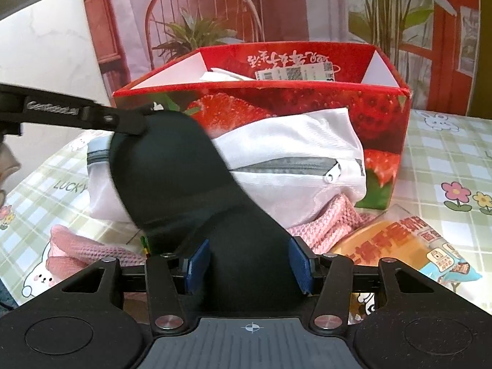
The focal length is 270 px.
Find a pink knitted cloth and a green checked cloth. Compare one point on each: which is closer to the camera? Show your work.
Pink knitted cloth: at (339, 217), depth: about 19.5 cm
Green checked cloth: at (470, 177), depth: about 27.1 cm
Depths: 19.5 < 27.1
Closer to the camera: pink knitted cloth
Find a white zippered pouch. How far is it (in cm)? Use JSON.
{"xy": [291, 164], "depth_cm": 20.4}
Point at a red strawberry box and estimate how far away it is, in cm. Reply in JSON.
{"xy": [355, 77], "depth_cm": 38.5}
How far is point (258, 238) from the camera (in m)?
0.139
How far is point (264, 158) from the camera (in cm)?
21.1
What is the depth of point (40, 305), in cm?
5.1
